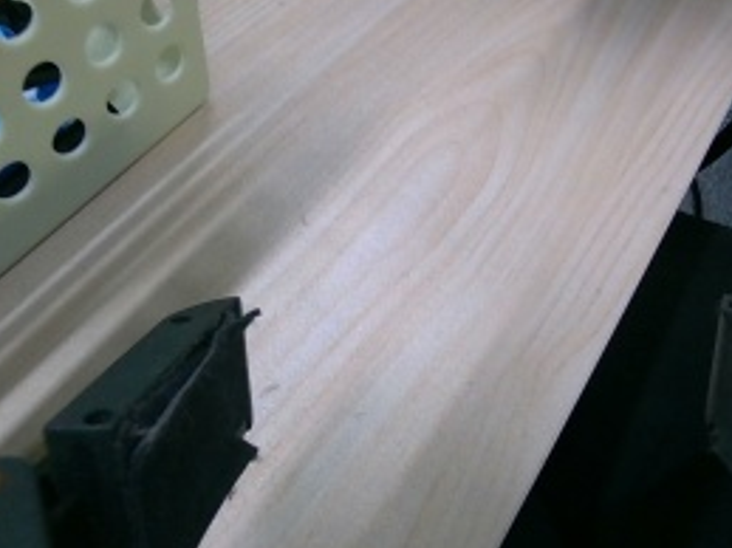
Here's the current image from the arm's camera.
Query: Is the spot at pixel (173, 495) less than 100mm away from where the picture was taken?
Result: yes
Query: Is the spot at pixel (351, 213) less than 320mm away from where the picture was taken?
Result: yes
Query: Is the spot at pixel (642, 190) less than 100mm away from where the picture was taken?
Result: no
Query: Is the spot at pixel (433, 535) less than 79mm away from where the picture was taken?
Result: no
Query: Is the spot at pixel (162, 459) less than 100mm away from where the picture was taken?
Result: yes
Query: Is the spot at pixel (199, 204) less than 300mm away from where the picture was taken?
Result: yes
